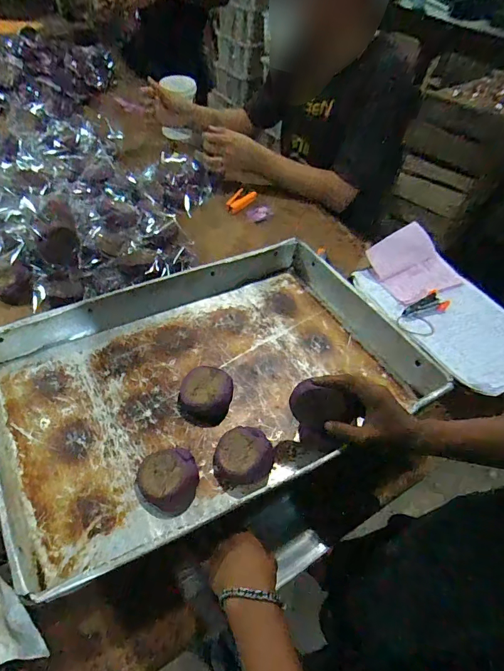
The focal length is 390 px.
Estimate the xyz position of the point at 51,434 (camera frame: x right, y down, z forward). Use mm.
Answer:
(-290, 145, 510)

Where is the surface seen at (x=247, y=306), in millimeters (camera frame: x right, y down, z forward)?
(-14, -44, 758)

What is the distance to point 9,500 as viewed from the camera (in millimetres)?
435

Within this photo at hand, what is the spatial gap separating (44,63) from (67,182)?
67.9cm

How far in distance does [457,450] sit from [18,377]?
612 millimetres

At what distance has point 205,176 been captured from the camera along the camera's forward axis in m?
1.103

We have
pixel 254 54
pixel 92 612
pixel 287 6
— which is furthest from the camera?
pixel 254 54

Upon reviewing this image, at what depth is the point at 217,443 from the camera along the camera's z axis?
53.8 cm

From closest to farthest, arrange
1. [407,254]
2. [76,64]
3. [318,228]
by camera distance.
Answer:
[407,254] < [318,228] < [76,64]

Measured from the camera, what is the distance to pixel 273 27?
7.703ft

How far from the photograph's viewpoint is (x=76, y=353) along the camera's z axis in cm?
62.1

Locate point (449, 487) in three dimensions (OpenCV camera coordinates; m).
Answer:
(0.220, 0.177, 0.449)

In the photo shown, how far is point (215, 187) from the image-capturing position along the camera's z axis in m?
1.131

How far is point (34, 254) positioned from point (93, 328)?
25.1 centimetres

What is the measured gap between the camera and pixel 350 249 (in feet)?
3.291

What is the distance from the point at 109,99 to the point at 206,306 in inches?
40.97

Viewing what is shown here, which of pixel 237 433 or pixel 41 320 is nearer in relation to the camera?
pixel 237 433

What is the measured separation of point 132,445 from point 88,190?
650 mm

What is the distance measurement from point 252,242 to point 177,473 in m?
0.663

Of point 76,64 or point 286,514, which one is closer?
point 286,514

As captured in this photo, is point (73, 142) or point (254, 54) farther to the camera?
point (254, 54)

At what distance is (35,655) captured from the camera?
12.93 inches

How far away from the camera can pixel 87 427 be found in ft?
1.733
